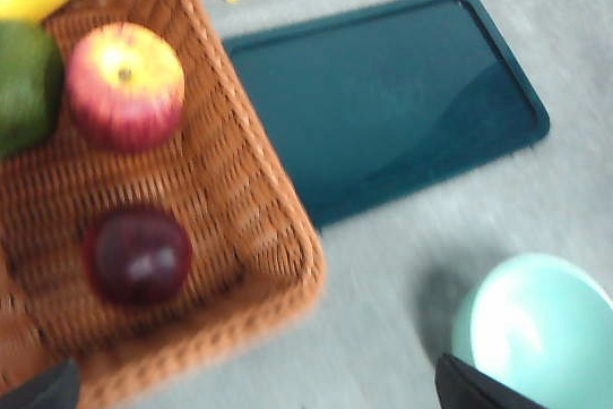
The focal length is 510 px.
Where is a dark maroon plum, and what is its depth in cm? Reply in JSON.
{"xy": [136, 255], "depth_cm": 26.8}
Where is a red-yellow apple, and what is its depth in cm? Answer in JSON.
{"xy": [124, 85], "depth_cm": 28.7}
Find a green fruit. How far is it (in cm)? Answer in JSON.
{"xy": [8, 86], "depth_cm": 28.6}
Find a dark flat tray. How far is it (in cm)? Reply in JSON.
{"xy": [381, 94], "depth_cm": 42.0}
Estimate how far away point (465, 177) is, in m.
0.417
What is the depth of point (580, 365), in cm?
35.9
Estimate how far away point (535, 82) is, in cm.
46.8
